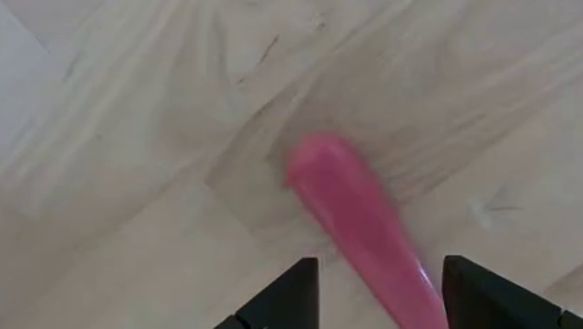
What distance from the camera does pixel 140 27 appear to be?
4.76 inches

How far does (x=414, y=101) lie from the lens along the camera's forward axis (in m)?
0.115

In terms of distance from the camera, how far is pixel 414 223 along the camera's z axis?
0.398ft

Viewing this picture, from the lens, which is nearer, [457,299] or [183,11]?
[457,299]

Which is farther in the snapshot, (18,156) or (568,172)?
(18,156)

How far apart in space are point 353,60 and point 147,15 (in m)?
0.054

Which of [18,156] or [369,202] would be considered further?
[18,156]

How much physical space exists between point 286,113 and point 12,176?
81mm

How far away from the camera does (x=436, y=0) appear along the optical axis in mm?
109

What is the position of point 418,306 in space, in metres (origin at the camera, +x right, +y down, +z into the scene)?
(0.036, 0.040, 0.118)

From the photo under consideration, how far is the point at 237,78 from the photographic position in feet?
0.394

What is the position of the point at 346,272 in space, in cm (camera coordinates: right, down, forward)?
(1.6, 3.2, 12.7)

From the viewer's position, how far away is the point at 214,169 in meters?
0.126

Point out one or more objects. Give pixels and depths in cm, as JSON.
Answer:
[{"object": "pink handle", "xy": [354, 224], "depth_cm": 11.4}]

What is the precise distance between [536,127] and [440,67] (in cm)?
3.0

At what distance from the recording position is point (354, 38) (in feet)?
0.374

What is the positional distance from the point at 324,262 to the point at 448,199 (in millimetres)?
40

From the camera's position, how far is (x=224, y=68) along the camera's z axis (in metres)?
0.120
